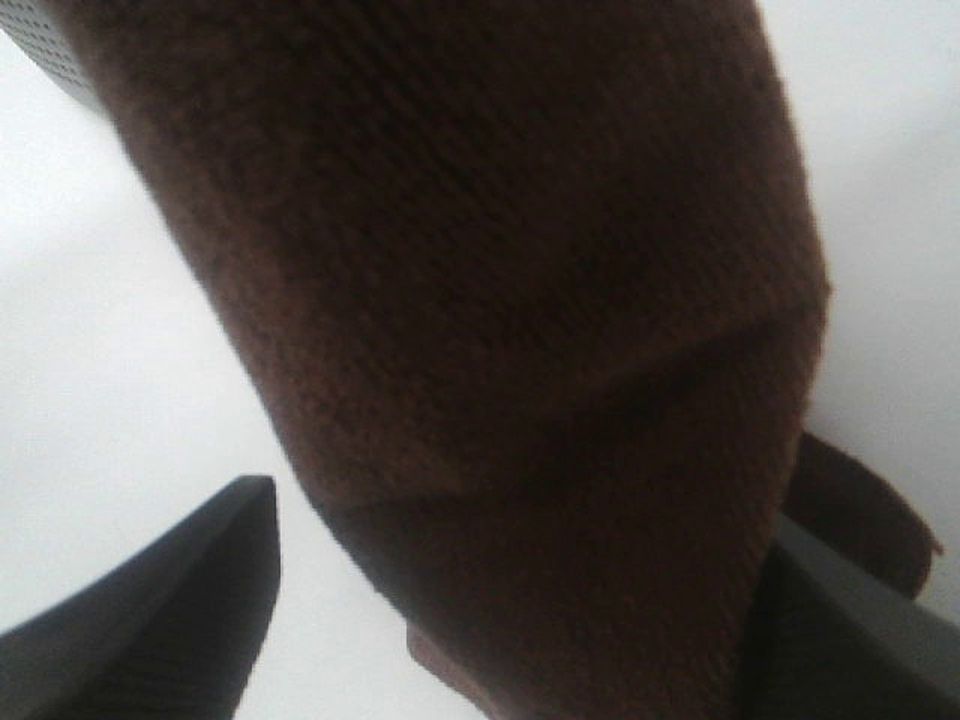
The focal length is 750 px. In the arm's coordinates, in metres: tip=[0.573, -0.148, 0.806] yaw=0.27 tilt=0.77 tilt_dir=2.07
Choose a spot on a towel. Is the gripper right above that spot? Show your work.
Towel: pixel (495, 300)
Spot straight below the gripper: (481, 529)
Gap right in the picture ≈ 0.012 m
Gap up in the picture ≈ 0.016 m
Picture right, in the arm's axes = (cos(yaw), sin(yaw)) = (cos(0.27), sin(0.27)) = (0.964, 0.267)
Picture up, in the arm's axes = (-sin(yaw), cos(yaw)) = (-0.267, 0.964)
Move = gap right × picture right + gap up × picture up = 0.012 × (0.964, 0.267) + 0.016 × (-0.267, 0.964) = (0.007, 0.019) m
New position = tip + move = (0.573, -0.148) + (0.007, 0.019) = (0.580, -0.129) m
Length of the move = √(0.007² + 0.019²) = 0.02025 m
Lined up (within 0.02 m)? 0.02025 ≥ 0.02, so no
